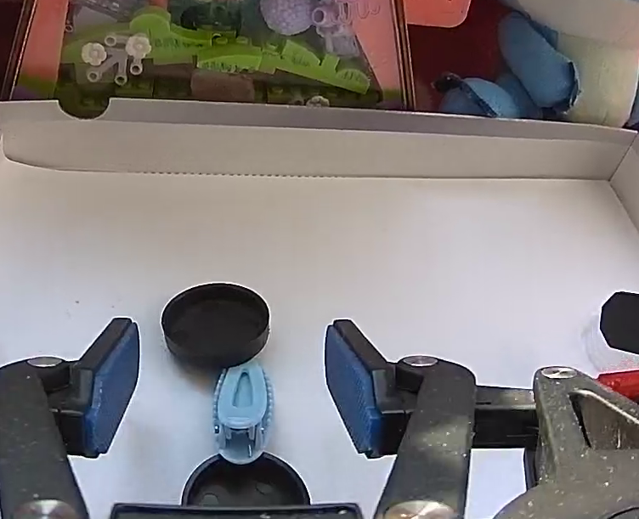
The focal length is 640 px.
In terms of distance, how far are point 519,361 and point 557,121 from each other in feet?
0.400

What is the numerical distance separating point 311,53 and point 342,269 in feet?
0.284

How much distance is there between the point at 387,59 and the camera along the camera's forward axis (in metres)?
0.246

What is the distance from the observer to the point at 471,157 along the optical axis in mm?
273

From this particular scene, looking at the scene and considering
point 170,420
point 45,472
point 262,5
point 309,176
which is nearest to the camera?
point 45,472

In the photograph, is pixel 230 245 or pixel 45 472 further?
pixel 230 245

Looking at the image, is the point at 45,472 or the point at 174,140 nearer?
the point at 45,472

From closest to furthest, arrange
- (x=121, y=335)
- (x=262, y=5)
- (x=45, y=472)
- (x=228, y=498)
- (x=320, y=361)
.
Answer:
(x=45, y=472) < (x=121, y=335) < (x=228, y=498) < (x=320, y=361) < (x=262, y=5)

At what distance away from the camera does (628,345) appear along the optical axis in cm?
19.2

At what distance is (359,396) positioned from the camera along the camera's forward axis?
0.114m

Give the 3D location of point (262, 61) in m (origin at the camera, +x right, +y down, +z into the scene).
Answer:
(-0.022, -0.078, 0.243)

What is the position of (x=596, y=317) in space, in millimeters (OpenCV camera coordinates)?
(113, 26, 241)

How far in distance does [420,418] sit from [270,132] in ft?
0.582

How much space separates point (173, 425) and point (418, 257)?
0.375 ft

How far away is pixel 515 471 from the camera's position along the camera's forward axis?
18.9cm

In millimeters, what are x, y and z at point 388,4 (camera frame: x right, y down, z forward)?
(28, -95, 224)

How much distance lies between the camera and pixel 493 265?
24.9cm

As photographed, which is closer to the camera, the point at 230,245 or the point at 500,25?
the point at 230,245

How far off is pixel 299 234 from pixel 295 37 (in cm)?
7.7

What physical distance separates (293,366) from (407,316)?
0.048 m

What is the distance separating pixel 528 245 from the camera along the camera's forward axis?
0.261m

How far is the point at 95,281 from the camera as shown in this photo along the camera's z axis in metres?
0.207

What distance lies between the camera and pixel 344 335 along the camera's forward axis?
0.446 ft
